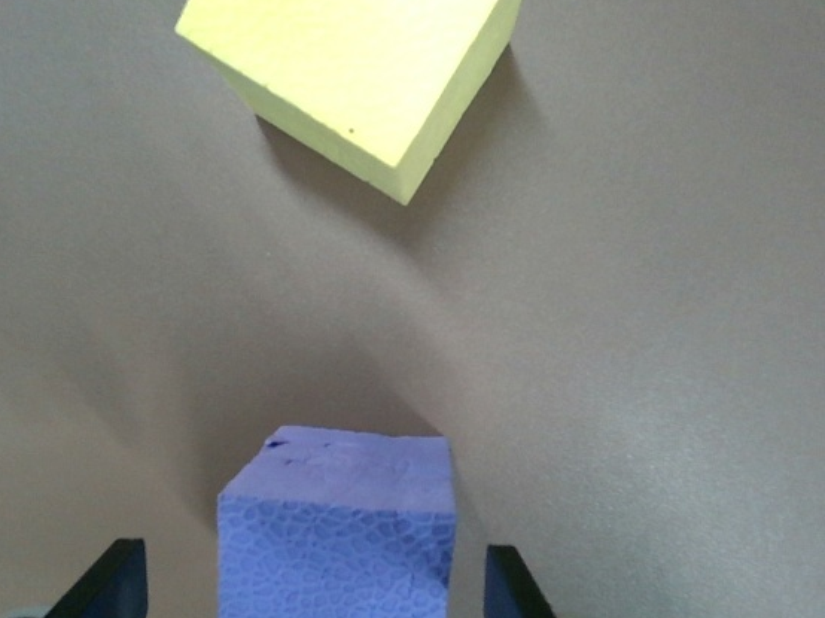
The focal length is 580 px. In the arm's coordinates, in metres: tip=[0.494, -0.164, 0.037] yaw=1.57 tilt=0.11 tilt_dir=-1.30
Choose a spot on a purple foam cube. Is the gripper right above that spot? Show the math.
Purple foam cube: pixel (337, 521)
Where the gripper would land: (316, 574)
Offset right in the picture ≈ 0.009 m
Offset up in the picture ≈ 0.024 m
Picture right, in the arm's axes = (cos(yaw), sin(yaw)) = (cos(1.57), sin(1.57)) = (0.001, 1.000)
Picture up, in the arm's axes = (-sin(yaw), cos(yaw)) = (-1.000, 0.001)
Move = offset right × picture right + offset up × picture up = 0.009 × (0.001, 1.000) + 0.024 × (-1.000, 0.001) = (-0.024, 0.009) m
Goal = tip + move = (0.494, -0.164) + (-0.024, 0.009) = (0.470, -0.155) m
Distance to move = √((-0.024)² + 0.009²) = 0.026 m
Lined up (within 0.02 m)? 0.026 ≥ 0.02, so no
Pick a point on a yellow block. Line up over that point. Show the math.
Yellow block: pixel (370, 75)
Where the gripper would land: (316, 574)
Offset right in the picture ≈ 0.019 m
Offset up in the picture ≈ 0.127 m
Picture right, in the arm's axes = (cos(yaw), sin(yaw)) = (cos(1.57), sin(1.57)) = (0.001, 1.000)
Picture up, in the arm's axes = (-sin(yaw), cos(yaw)) = (-1.000, 0.001)
Move = offset right × picture right + offset up × picture up = 0.019 × (0.001, 1.000) + 0.127 × (-1.000, 0.001) = (-0.127, 0.019) m
Goal = tip + move = (0.494, -0.164) + (-0.127, 0.019) = (0.367, -0.145) m
Distance to move = √((-0.127)² + 0.019²) = 0.128 m
Lined up before the move (within 0.02 m)? 0.128 ≥ 0.02, so no
